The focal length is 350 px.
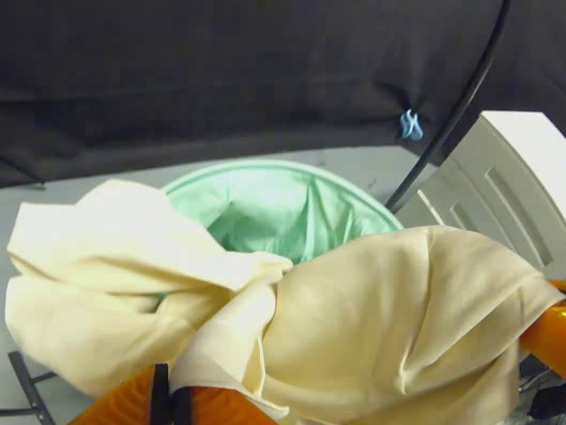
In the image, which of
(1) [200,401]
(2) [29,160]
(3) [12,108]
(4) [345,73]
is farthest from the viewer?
(4) [345,73]

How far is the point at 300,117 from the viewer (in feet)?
3.424

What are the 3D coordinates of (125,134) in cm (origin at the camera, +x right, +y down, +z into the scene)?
(-42.3, -25.3, 85.2)

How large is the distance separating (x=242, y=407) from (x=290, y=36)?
0.860m

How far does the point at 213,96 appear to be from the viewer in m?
0.861

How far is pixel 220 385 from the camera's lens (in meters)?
0.118

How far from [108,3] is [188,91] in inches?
13.58

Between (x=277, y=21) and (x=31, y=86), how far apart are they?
1.993 ft

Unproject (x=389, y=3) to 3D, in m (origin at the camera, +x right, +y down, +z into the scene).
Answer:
(0.337, -0.596, 0.713)

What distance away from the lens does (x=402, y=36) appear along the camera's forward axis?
826 millimetres

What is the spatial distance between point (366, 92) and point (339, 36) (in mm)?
269

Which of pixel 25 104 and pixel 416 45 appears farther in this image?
pixel 416 45

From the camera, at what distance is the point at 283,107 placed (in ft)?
3.223

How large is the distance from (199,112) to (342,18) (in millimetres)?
497

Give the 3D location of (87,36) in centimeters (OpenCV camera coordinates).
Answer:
(-38.0, -44.0, 55.4)

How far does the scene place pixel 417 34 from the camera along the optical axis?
82.3cm

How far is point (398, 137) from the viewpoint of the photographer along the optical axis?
1.298 m

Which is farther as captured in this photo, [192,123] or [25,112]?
[192,123]

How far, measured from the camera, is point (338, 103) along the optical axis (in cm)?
103.3

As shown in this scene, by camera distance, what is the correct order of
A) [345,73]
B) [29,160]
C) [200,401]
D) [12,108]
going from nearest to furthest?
[200,401], [12,108], [29,160], [345,73]

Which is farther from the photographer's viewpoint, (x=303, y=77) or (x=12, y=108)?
(x=303, y=77)

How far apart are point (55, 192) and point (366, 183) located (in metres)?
1.004

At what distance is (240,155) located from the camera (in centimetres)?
111.5
